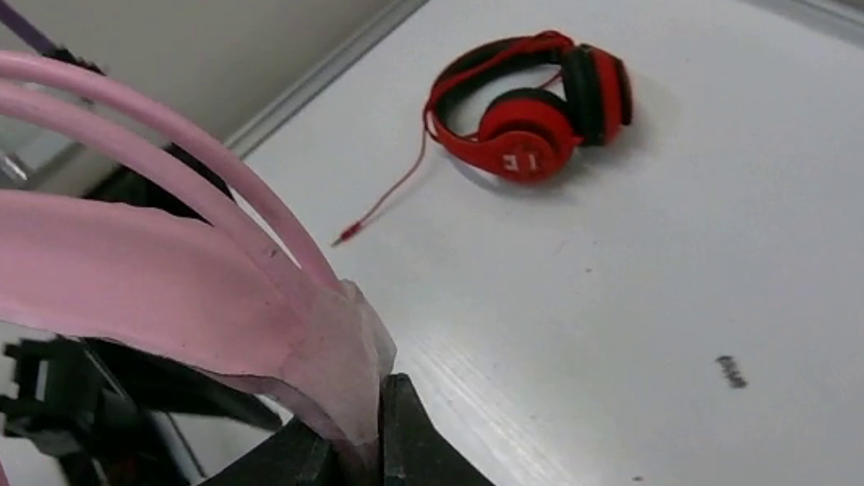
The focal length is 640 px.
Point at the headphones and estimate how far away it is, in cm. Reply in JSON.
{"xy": [529, 135], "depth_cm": 54.9}
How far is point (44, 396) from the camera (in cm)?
51.1
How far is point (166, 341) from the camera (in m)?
0.100
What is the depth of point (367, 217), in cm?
66.2
